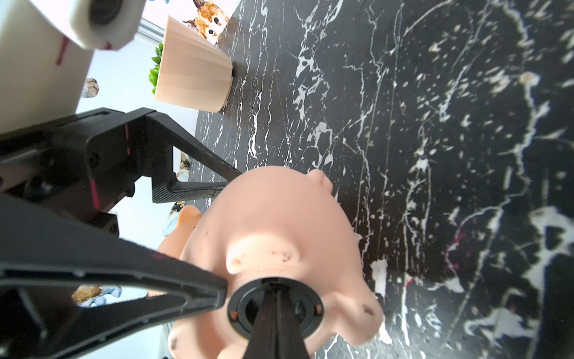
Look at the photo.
Which of the peach plant pot at (194, 79) and the pale pink piggy bank at (273, 227) sits nearer to my fingertips?
=> pale pink piggy bank
